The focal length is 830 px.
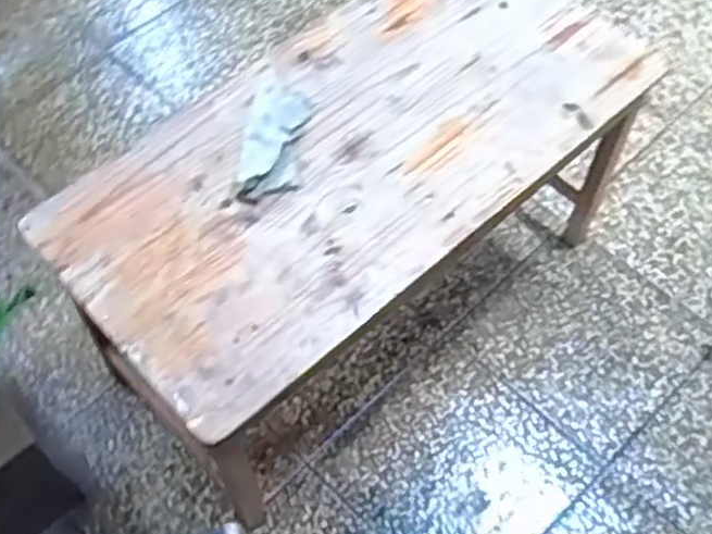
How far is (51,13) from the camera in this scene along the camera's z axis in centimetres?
218.5

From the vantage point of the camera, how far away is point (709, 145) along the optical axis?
6.454 ft

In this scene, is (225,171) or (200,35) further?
(200,35)

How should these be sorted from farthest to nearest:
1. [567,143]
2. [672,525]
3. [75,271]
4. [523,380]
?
[523,380], [672,525], [567,143], [75,271]

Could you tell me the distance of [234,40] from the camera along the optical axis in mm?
2130

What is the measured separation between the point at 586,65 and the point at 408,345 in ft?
2.072

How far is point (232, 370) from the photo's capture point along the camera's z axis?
3.663 feet

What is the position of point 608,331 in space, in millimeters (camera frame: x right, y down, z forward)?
(500, 129, 1700)

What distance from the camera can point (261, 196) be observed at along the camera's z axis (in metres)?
1.267

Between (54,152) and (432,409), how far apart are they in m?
1.078

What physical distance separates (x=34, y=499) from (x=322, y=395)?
1.892 ft

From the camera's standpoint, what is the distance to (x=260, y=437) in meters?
1.577

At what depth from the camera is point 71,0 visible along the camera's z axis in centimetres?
220.6

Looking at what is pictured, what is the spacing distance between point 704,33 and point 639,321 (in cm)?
86.3

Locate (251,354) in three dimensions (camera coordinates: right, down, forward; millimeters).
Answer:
(-144, 120, 1131)

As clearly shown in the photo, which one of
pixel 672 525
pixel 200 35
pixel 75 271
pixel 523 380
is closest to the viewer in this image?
pixel 75 271

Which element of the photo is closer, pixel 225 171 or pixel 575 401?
pixel 225 171

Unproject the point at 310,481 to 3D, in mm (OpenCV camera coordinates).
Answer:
(-86, 400, 1532)

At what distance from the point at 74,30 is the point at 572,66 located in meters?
1.377

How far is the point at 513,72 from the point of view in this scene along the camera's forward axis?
1.386 metres

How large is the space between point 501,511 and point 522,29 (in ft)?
2.786

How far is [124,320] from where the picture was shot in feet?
3.824

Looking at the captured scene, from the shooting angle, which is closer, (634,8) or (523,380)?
(523,380)
